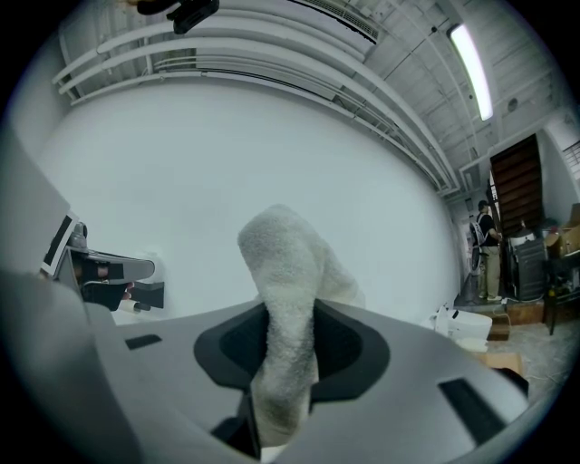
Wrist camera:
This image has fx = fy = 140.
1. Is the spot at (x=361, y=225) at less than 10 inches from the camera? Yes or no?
No
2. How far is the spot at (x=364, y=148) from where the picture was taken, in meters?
1.032
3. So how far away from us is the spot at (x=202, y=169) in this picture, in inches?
19.2
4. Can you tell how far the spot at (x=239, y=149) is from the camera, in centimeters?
57.5
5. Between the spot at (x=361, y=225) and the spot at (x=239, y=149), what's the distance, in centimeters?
76.1
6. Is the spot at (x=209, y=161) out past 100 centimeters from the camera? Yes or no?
No
